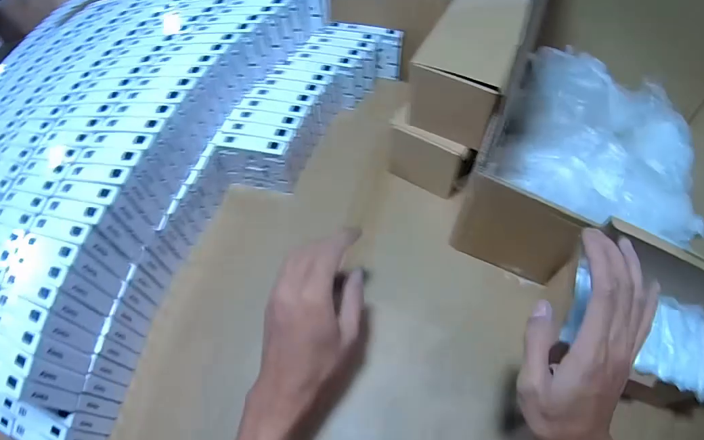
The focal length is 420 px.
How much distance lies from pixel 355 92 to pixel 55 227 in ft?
1.45

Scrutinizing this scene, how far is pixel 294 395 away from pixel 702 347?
0.44 meters

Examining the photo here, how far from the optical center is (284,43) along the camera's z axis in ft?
1.78

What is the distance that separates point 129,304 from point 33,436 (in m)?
0.19

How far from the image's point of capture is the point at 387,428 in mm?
395

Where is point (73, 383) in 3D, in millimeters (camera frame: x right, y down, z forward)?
(-279, 150, 324)

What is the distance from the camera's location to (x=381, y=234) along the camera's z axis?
0.51 m

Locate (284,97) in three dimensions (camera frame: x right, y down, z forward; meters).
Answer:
(-0.085, -0.161, 0.523)

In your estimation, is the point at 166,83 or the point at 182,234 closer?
the point at 166,83

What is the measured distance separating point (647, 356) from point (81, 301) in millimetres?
570

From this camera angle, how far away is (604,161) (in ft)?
1.37

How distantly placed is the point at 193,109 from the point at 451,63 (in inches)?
10.98

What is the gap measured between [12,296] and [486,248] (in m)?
0.51

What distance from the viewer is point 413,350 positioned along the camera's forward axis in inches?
17.36

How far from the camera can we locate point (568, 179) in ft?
1.30

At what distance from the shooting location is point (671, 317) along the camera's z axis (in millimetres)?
353

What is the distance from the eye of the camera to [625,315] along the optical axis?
23.4 cm

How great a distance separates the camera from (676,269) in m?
0.32

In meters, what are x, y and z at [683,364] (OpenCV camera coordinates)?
(0.359, 0.134, 0.322)
